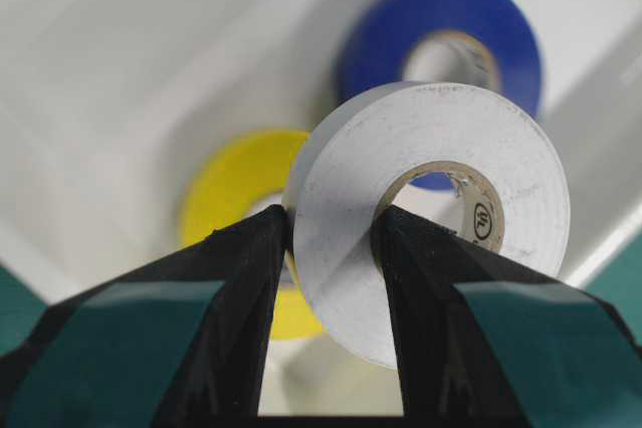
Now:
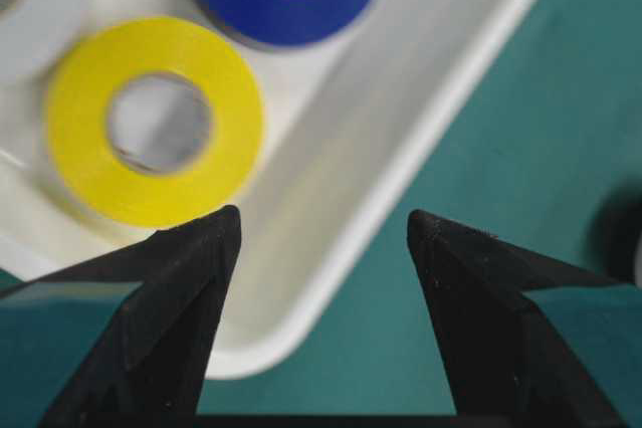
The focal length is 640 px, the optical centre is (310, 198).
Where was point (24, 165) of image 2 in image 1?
[146, 241]
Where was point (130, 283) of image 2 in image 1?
on the gripper
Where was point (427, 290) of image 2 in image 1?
on the gripper
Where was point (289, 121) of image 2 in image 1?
hidden
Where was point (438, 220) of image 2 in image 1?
on the gripper
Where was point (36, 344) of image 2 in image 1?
on the gripper
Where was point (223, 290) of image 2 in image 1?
on the gripper
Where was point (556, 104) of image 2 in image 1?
out of view
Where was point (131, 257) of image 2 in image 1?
on the gripper
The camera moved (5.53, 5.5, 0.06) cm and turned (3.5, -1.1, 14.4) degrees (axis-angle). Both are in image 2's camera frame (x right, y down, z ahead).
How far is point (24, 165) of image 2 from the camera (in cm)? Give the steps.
Match in image 1: (146, 241)
Lens distortion: small
Corrected for the turn = (146, 241) rotated by (-3.5, 1.1, -14.4) degrees = (178, 318)
Shift in x = 178 - 24 = 154 px
Pixels from centre = 178 - 310 = -132 px
Depth = (focal length * move right - pixels from centre * move ahead) / shift = (640 * 5.53 - (-132) * 0.06) / 154 = (3539.2 - (-7.92)) / 154 = 3547.12 / 154 = 23.0 cm
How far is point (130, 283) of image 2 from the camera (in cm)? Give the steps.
Match in image 1: it moves with the camera, so can't triangulate
Estimated depth ≈ 10.6 cm
